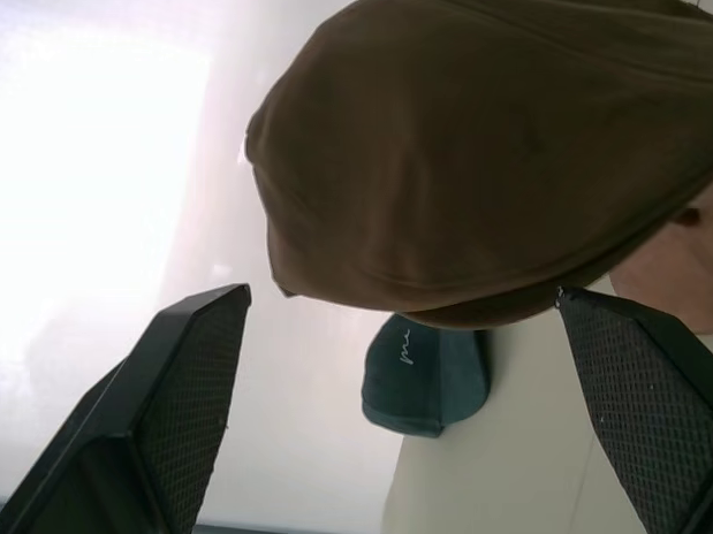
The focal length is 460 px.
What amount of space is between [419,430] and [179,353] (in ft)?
1.76

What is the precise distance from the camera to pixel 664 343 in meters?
0.07

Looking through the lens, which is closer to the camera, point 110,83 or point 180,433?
point 180,433

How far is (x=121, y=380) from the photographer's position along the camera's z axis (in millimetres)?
64

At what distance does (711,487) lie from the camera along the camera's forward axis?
61mm

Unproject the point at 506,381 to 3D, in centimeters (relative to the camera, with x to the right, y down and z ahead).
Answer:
(14.1, 10.8, 42.4)

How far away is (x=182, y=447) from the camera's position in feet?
0.23

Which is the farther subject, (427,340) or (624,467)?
(427,340)

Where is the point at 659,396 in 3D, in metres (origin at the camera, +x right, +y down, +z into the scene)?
(0.047, 0.020, 0.069)

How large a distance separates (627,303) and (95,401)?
92mm

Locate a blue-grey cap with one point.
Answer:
(425, 373)

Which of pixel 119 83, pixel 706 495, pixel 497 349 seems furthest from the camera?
pixel 119 83

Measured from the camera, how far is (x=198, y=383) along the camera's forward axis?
0.07m

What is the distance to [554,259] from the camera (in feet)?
0.33

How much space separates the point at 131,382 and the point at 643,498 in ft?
0.27

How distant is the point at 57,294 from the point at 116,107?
1.175 ft

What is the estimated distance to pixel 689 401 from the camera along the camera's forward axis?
0.207 ft

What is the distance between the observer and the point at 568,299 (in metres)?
0.10
